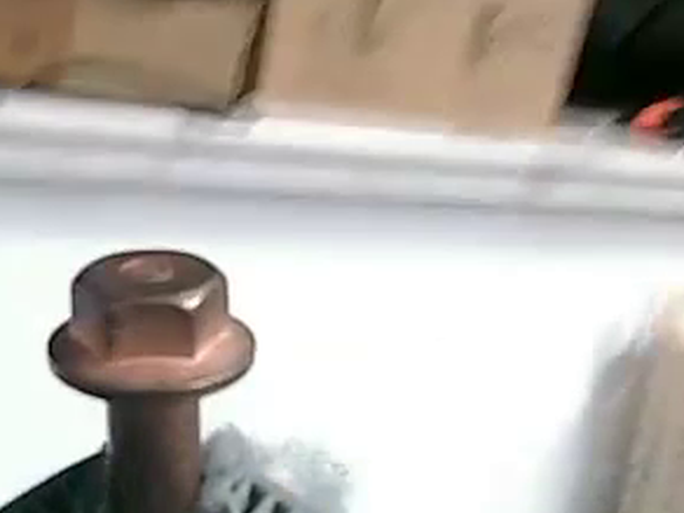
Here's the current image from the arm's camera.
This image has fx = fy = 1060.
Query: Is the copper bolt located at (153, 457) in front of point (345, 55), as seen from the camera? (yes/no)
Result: Yes.
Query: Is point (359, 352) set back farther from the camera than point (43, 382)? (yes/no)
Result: Yes.
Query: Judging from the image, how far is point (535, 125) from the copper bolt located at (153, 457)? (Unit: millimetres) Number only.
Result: 449
